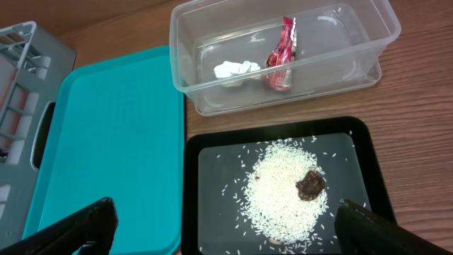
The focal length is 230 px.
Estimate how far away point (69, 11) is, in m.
0.587
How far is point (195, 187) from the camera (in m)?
0.374
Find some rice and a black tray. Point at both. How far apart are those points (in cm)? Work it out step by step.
Rice: at (282, 168), depth ~ 35.5 cm
Black tray: at (354, 180), depth ~ 32.9 cm
Offset in the image plane ~ 10.0 cm
Depth offset = 35.5 - 32.9 = 2.6 cm
Total distance = sqrt(offset in the image plane**2 + depth offset**2) = sqrt(10.0**2 + 2.6**2) = 10.3 cm
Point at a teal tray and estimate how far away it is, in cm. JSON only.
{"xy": [112, 158], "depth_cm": 43.9}
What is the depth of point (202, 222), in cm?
35.5
